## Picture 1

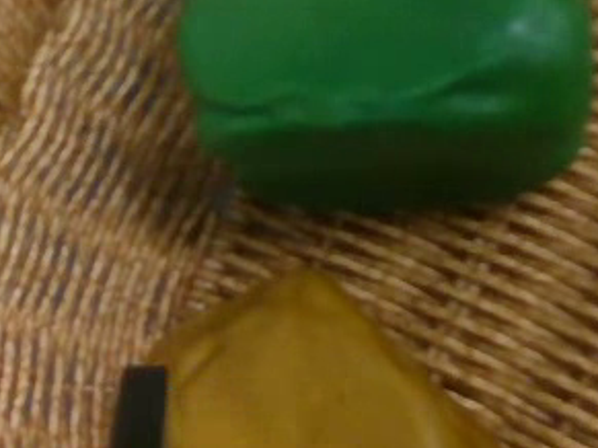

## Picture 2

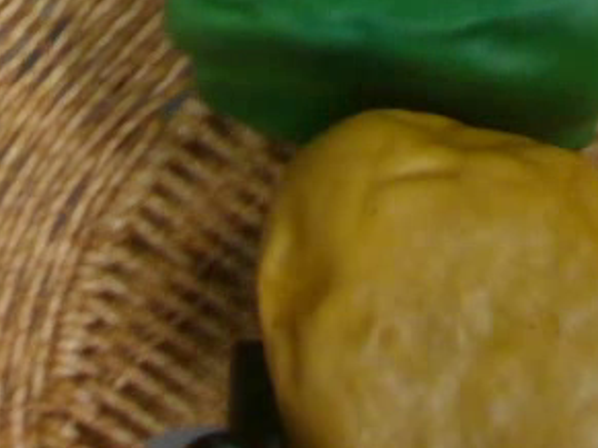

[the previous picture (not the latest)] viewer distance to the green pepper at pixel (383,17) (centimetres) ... 23
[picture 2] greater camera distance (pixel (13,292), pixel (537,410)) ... pixel (13,292)
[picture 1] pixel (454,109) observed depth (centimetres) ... 23
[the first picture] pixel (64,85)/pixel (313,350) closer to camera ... pixel (313,350)
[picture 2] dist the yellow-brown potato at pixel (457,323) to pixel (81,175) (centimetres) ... 12
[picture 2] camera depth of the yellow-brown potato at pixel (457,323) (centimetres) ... 15
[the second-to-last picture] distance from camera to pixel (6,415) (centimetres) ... 28
